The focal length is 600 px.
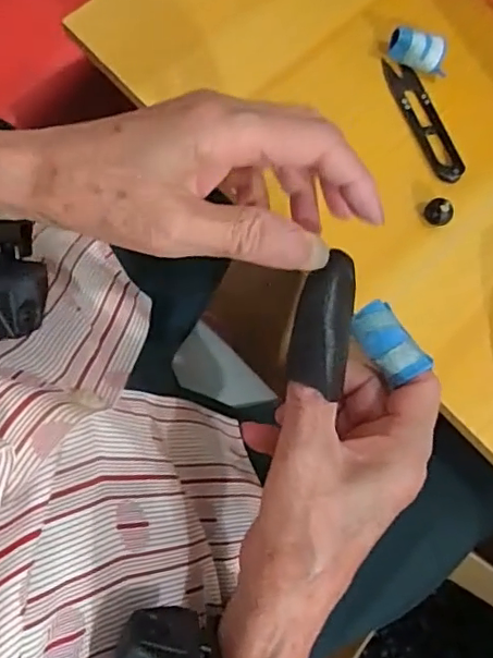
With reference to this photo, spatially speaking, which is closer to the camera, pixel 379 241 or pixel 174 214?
pixel 174 214

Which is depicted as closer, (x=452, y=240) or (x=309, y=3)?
(x=452, y=240)

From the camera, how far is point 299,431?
23.9 cm

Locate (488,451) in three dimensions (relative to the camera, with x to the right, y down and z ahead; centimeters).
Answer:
(14.5, 7.3, 36.5)

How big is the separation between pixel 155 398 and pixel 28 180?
146 millimetres

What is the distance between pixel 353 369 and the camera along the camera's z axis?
0.29 meters

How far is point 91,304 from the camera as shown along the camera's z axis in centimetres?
35.1

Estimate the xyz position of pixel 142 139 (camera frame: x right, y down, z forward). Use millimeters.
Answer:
(-38, -69, 217)

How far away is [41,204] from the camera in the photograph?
22.5cm

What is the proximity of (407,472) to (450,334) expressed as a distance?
15.9 cm

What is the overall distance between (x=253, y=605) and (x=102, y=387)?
0.393 feet

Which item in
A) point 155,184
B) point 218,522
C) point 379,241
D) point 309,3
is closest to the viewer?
point 155,184

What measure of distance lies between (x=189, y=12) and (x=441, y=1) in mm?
186

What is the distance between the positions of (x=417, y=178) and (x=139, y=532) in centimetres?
28.6

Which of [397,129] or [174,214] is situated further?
[397,129]

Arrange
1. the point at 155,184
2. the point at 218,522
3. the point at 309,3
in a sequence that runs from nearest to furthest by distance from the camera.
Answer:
1. the point at 155,184
2. the point at 218,522
3. the point at 309,3

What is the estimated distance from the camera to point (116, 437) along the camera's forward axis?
0.934ft

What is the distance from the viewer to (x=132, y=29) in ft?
1.41

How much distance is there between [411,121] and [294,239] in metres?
0.23

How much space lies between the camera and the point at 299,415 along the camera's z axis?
24.2cm

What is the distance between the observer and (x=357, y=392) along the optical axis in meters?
0.29

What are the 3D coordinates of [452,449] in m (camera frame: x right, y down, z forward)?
(0.141, 0.082, 0.417)

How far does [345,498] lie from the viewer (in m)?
0.24
